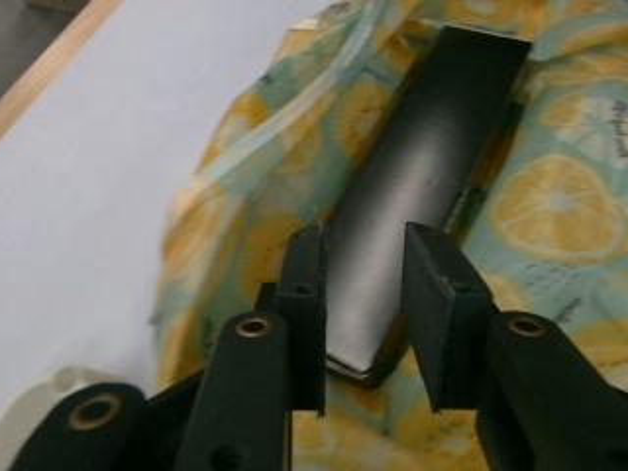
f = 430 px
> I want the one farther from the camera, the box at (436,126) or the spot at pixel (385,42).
spot at pixel (385,42)
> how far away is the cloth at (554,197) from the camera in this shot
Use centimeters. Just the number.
18.2
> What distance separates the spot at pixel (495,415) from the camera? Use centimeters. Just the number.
6.9
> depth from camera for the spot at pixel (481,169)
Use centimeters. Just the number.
19.4
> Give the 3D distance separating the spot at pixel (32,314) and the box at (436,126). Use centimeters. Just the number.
26.5
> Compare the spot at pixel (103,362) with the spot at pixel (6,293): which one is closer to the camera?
spot at pixel (103,362)
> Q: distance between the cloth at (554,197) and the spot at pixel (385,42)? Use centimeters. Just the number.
13.0
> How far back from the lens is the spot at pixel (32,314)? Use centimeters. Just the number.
27.0
